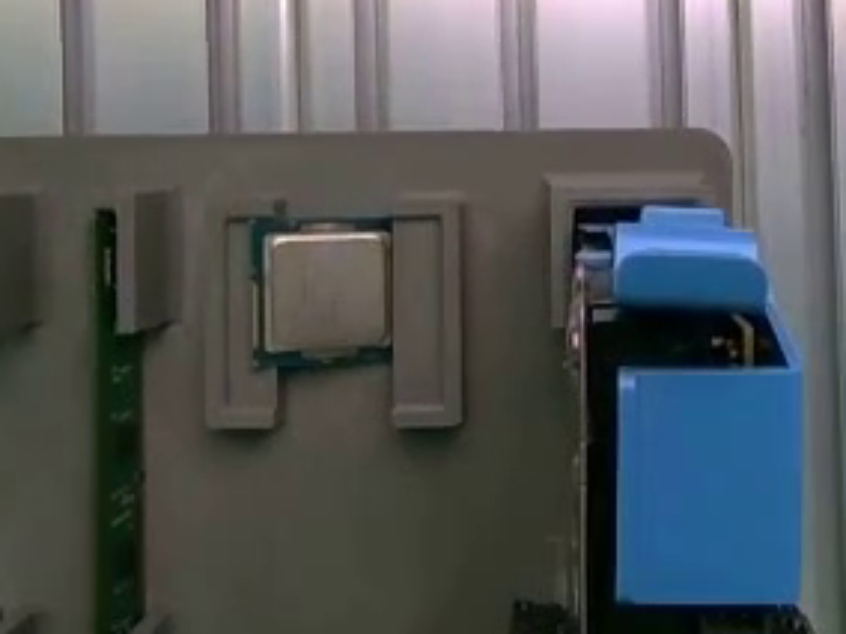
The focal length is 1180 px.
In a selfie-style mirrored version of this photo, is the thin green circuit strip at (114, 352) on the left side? no
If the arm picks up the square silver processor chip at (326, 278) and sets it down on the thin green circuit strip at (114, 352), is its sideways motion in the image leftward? yes
